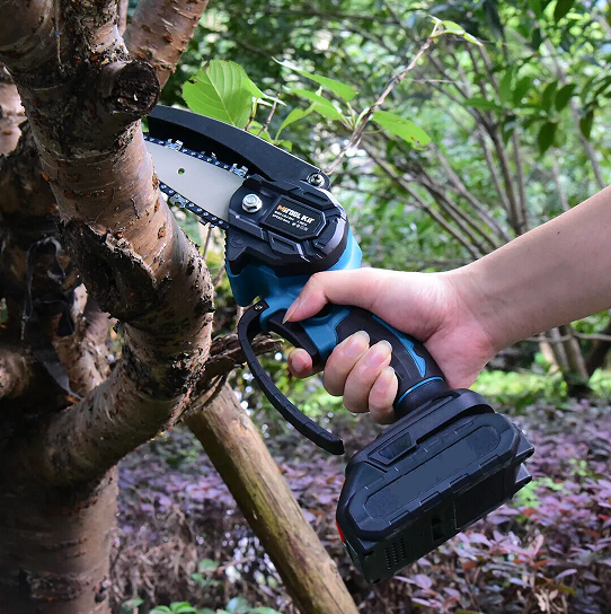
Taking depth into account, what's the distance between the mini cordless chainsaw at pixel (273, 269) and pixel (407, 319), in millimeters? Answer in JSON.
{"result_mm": 88}
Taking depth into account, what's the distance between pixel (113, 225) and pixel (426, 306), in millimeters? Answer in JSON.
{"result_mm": 207}
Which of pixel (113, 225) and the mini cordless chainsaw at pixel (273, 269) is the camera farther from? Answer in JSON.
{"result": "mini cordless chainsaw at pixel (273, 269)"}
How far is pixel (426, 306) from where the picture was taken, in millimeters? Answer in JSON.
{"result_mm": 621}
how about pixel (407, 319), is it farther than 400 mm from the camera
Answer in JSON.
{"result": true}
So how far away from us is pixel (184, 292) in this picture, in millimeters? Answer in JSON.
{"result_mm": 569}
